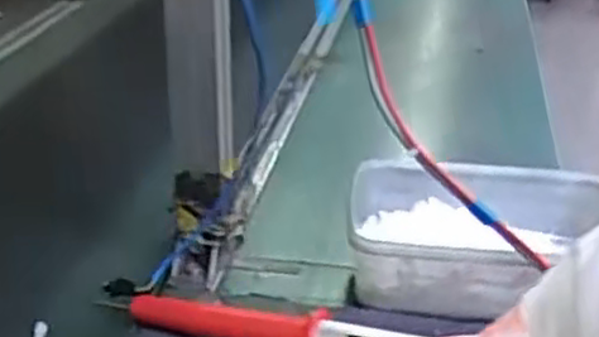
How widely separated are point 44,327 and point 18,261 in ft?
0.477

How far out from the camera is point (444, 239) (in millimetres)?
783

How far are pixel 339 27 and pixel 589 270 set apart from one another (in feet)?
3.680

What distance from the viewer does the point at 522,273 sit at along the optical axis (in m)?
0.655

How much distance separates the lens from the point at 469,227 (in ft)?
2.562

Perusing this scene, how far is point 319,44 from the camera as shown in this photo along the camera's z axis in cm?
130.9

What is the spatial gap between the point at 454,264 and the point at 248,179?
0.297m

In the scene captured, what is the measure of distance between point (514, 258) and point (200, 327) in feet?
0.758

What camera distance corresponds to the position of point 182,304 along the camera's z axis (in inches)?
25.47

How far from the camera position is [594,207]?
29.85 inches

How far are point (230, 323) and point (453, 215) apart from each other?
24.5 cm

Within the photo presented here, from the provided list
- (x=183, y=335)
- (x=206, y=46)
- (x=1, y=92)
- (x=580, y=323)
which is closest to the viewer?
(x=580, y=323)

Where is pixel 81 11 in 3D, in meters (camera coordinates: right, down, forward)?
(-0.389, -0.279, 1.608)

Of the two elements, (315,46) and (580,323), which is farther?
(315,46)

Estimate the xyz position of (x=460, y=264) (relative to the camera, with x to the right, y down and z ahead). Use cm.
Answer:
(11.6, 6.9, 64.3)

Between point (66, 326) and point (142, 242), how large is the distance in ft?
0.429

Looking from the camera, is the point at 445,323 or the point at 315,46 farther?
the point at 315,46

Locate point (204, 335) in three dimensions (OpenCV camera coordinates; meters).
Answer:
(-0.069, 0.120, 0.640)

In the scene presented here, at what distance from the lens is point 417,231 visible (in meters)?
0.782

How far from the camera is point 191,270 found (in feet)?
2.373

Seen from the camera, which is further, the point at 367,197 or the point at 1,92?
the point at 1,92

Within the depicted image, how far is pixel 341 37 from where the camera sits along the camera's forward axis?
133.0 centimetres

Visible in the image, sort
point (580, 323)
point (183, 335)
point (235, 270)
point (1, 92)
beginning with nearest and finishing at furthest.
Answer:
point (580, 323)
point (183, 335)
point (235, 270)
point (1, 92)
